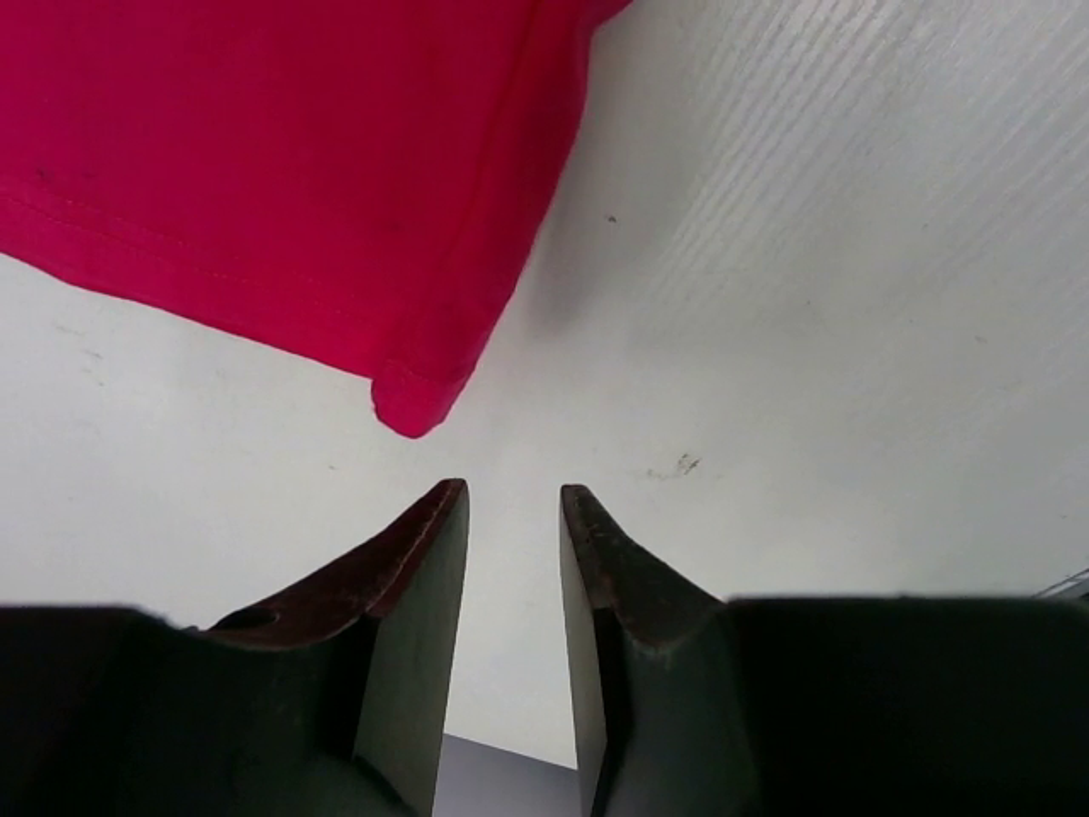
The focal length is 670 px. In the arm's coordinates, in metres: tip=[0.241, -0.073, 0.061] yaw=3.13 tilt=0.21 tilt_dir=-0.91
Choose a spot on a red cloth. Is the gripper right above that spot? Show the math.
Red cloth: at (319, 179)
Going straight down, the gripper lands at: (541, 365)
Error right in the image ≈ -0.051 m
Error up in the image ≈ 0.053 m
Image right, in the arm's axes = (cos(yaw), sin(yaw)) = (cos(3.13), sin(3.13)) = (-1.000, 0.012)
Image up, in the arm's axes = (-sin(yaw), cos(yaw)) = (-0.012, -1.000)
Move = error right × image right + error up × image up = -0.051 × (-1.000, 0.012) + 0.053 × (-0.012, -1.000) = (0.050, -0.054) m
Target = tip + move = (0.241, -0.073) + (0.050, -0.054) = (0.291, -0.127) m
Distance to move = √(0.050² + (-0.054)²) = 0.074 m
Lined up (within 0.02 m)? 0.074 ≥ 0.02, so no
